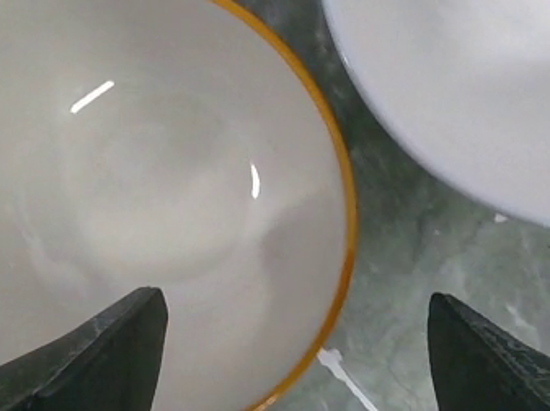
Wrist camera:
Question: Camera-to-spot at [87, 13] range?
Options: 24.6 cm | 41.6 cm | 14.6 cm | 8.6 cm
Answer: 14.6 cm

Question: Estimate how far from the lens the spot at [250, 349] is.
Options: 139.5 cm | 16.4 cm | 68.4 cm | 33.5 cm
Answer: 16.4 cm

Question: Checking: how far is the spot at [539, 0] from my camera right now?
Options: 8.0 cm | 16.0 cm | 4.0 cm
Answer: 16.0 cm

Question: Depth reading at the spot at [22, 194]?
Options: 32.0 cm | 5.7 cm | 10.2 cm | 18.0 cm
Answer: 18.0 cm

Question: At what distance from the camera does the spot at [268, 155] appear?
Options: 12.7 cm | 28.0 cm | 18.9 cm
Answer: 18.9 cm

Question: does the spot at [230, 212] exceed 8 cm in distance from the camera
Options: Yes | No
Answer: Yes

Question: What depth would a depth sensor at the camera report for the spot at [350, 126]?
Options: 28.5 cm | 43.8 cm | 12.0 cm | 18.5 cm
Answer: 18.5 cm

